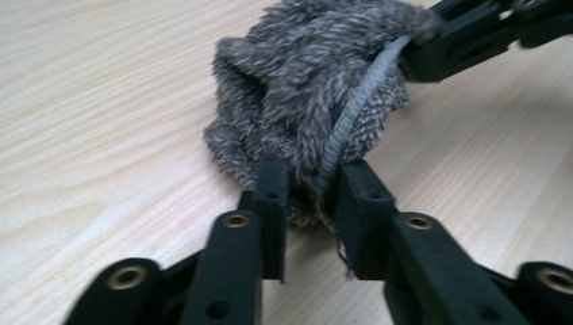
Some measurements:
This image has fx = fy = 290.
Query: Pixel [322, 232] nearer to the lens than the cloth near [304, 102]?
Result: no
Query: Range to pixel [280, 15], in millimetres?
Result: 117 mm
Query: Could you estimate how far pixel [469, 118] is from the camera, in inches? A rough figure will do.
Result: 7 in
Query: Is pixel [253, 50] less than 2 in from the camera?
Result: no
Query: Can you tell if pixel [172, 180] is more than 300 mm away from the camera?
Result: no
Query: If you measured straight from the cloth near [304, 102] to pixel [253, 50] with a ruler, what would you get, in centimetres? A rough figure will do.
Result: 4 cm
